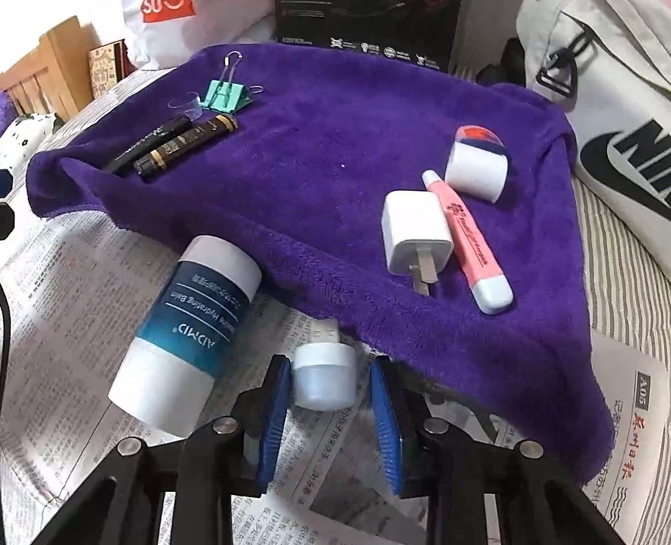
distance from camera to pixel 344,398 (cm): 9.8
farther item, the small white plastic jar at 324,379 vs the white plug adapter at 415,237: white plug adapter
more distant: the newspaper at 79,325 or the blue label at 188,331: newspaper
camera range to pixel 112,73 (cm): 50.0
